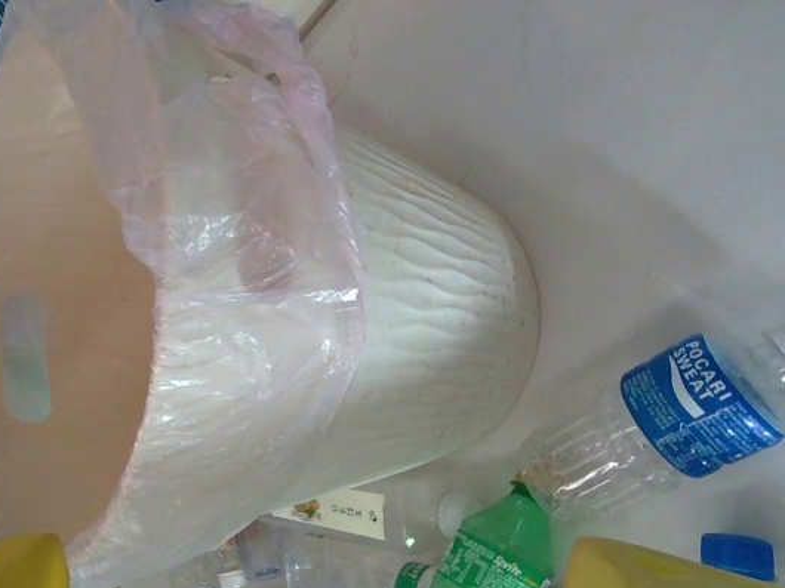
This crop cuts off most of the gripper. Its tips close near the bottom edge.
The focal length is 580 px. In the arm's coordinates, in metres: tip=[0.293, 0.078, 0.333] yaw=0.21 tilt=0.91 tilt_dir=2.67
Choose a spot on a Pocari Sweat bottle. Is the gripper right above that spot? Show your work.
Pocari Sweat bottle: at (682, 416)
Where the gripper would land: (703, 448)
Offset right in the image ~ -0.007 m
Offset up in the image ~ 0.016 m
Image right, in the arm's axes = (cos(yaw), sin(yaw)) = (cos(0.21), sin(0.21)) = (0.978, 0.208)
Image up, in the arm's axes = (-sin(yaw), cos(yaw)) = (-0.208, 0.978)
Move = offset right * image right + offset up * image up = -0.007 * (0.978, 0.208) + 0.016 * (-0.208, 0.978) = (-0.010, 0.014) m
Target = tip + move = (0.293, 0.078) + (-0.010, 0.014) = (0.283, 0.092) m
Distance to move = sqrt((-0.010)**2 + 0.014**2) = 0.017 m
Lined up (within 0.02 m)? 0.017 < 0.02, so yes
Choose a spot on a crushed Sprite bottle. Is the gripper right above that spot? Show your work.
Crushed Sprite bottle: at (482, 569)
Where the gripper would land: (703, 448)
Offset right in the image ~ -0.111 m
Offset up in the image ~ -0.079 m
Image right, in the arm's axes = (cos(yaw), sin(yaw)) = (cos(0.21), sin(0.21)) = (0.978, 0.208)
Image up, in the arm's axes = (-sin(yaw), cos(yaw)) = (-0.208, 0.978)
Move = offset right * image right + offset up * image up = -0.111 * (0.978, 0.208) + (-0.079) * (-0.208, 0.978) = (-0.092, -0.100) m
Target = tip + move = (0.293, 0.078) + (-0.092, -0.100) = (0.201, -0.022) m
Distance to move = sqrt((-0.092)**2 + (-0.100)**2) = 0.136 m
Lined up (within 0.02 m)? 0.136 >= 0.02, so no
